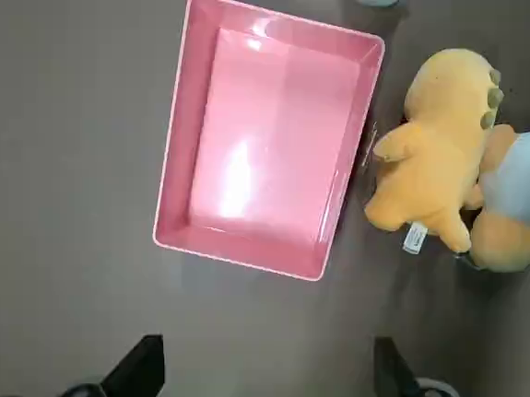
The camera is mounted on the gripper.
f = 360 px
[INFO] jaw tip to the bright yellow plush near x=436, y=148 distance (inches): 14.9
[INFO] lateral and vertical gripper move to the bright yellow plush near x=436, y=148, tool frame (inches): right: 7.3 / up: 4.3
